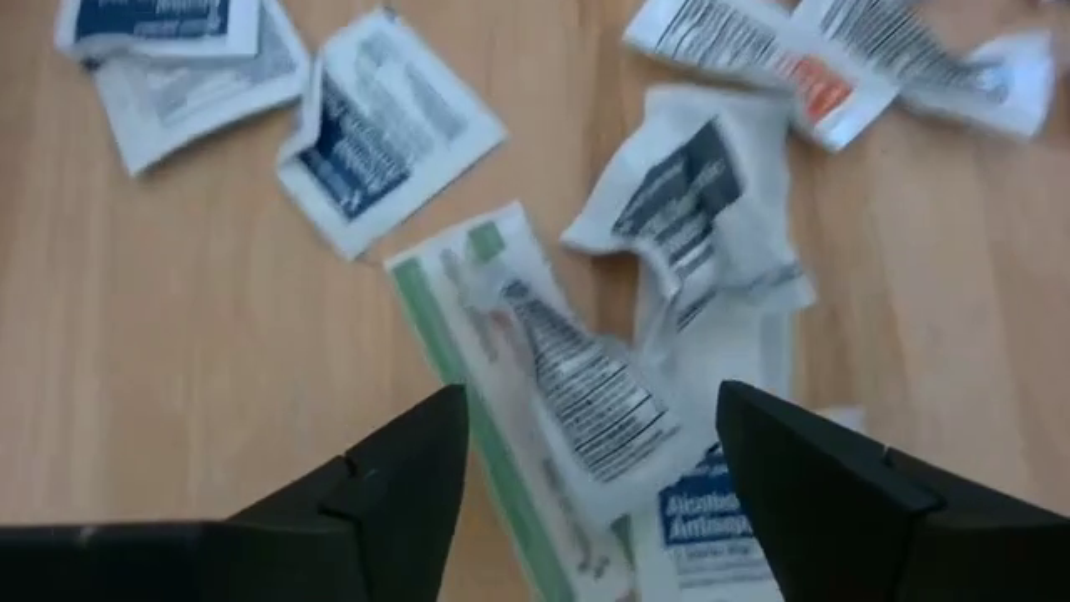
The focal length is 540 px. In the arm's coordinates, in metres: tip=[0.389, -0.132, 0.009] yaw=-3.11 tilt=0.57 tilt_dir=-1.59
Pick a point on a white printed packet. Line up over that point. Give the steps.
White printed packet: pixel (398, 126)
Spot straight below the gripper: (585, 401)
Offset right in the picture ≈ -0.044 m
Offset up in the picture ≈ 0.066 m
Picture right, in the arm's axes = (cos(yaw), sin(yaw)) = (cos(-3.11), sin(-3.11)) = (-1.000, -0.032)
Picture up, in the arm's axes = (-sin(yaw), cos(yaw)) = (0.032, -1.000)
Move = offset right × picture right + offset up × picture up = -0.044 × (-1.000, -0.032) + 0.066 × (0.032, -1.000) = (0.046, -0.065) m
Target = tip + move = (0.389, -0.132) + (0.046, -0.065) = (0.435, -0.197) m
Length of the move = √(0.046² + (-0.065)²) = 0.080 m
Lined up to begin with (within 0.02 m)? 0.080 ≥ 0.02, so no
